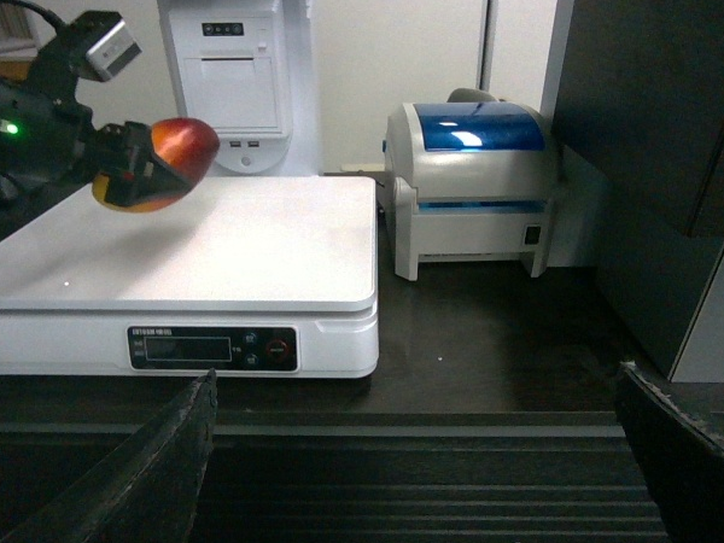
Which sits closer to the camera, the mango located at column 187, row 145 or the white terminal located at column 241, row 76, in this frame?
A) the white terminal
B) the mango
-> B)
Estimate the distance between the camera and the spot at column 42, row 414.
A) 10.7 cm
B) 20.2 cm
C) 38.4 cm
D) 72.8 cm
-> C)
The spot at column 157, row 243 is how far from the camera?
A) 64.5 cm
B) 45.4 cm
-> B)
